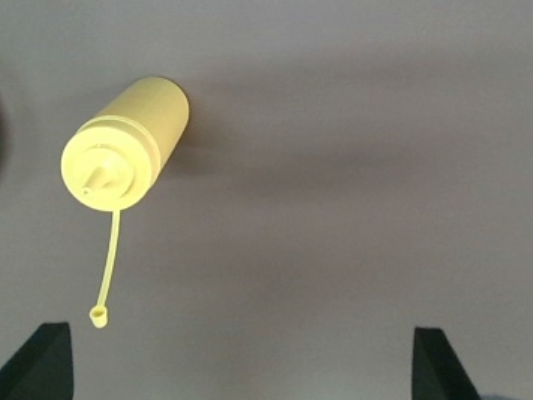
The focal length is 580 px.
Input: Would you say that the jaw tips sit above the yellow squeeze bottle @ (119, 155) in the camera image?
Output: No
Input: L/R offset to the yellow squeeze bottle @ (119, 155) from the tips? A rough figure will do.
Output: Left by 10 cm
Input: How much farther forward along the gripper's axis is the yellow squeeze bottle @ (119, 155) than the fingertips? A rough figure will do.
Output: 22 cm
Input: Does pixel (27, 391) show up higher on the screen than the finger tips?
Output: No
